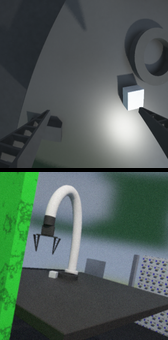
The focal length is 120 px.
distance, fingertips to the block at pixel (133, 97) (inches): 4.6
